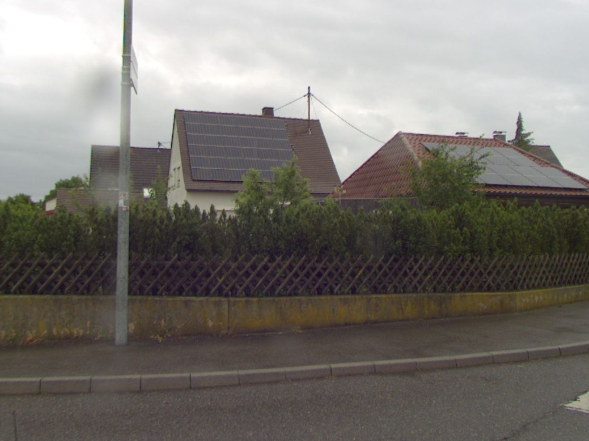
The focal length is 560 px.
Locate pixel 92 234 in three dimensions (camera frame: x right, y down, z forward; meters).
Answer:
(-2.87, 0.18, 7.77)

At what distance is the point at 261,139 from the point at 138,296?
26.5 metres

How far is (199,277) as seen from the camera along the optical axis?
7.77 meters

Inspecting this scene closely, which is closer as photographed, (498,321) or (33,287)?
(33,287)

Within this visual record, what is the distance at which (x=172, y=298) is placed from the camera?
25.0 ft

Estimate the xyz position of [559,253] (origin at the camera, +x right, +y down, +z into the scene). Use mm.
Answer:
(4950, 602, 11180)

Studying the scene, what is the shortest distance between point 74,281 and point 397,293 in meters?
4.77

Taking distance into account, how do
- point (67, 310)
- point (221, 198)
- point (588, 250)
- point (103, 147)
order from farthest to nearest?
point (103, 147)
point (221, 198)
point (588, 250)
point (67, 310)

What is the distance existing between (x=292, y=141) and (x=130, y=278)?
27343 mm

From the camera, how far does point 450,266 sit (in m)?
9.53

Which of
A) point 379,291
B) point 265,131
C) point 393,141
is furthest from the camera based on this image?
point 265,131

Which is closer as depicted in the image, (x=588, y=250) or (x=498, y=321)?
(x=498, y=321)

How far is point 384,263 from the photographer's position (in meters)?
8.79

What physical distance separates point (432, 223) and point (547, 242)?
3.45 m

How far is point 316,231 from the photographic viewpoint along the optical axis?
8.34 m

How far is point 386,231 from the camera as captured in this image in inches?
352

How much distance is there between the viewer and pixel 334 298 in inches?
329

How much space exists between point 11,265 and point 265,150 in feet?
84.9

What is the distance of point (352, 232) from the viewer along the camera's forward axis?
352 inches

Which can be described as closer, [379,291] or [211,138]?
[379,291]

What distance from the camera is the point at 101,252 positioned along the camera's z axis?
8.02 m

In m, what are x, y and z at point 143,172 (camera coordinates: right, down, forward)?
(-13.93, -4.27, 50.63)

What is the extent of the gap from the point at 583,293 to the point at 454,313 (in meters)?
3.45
